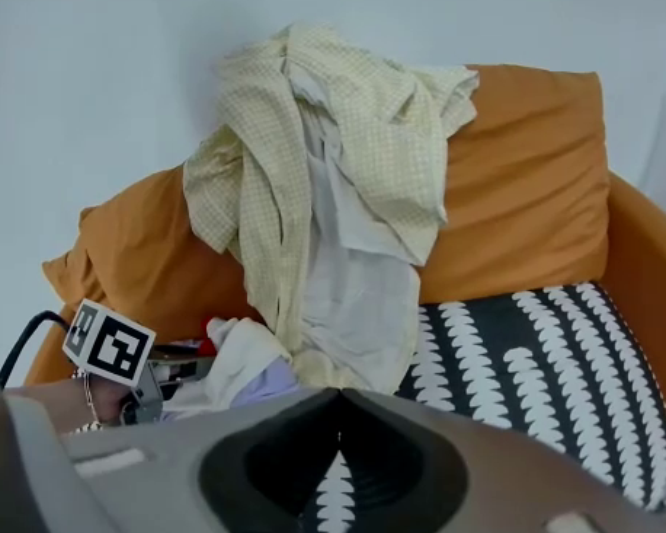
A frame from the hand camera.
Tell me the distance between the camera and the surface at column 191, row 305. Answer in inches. 12.3 in
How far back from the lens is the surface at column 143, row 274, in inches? 11.8 in
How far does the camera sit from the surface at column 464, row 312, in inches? 11.9 in
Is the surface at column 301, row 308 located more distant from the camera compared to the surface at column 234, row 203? yes
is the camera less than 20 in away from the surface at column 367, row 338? yes
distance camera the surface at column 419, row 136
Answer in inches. 6.8 in
